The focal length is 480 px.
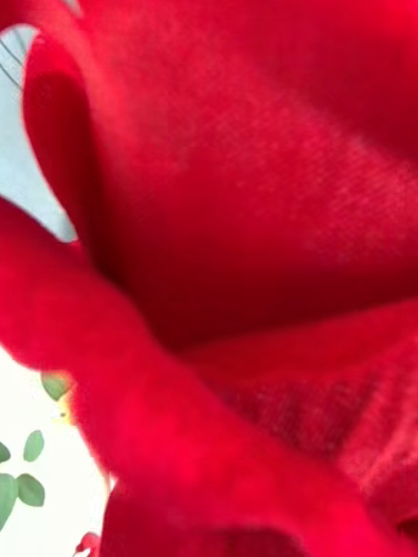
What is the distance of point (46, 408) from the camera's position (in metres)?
0.599

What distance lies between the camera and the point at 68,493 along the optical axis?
57.9cm

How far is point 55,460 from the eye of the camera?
0.577m

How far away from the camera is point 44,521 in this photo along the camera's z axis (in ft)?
1.733

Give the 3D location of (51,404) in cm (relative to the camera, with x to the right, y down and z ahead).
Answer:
(-20.1, 16.2, 60.8)

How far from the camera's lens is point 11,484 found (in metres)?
0.503

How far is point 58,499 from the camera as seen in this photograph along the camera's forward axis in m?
0.561

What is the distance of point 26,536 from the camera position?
49.9 cm

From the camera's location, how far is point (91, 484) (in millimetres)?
621

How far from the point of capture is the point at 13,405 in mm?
550
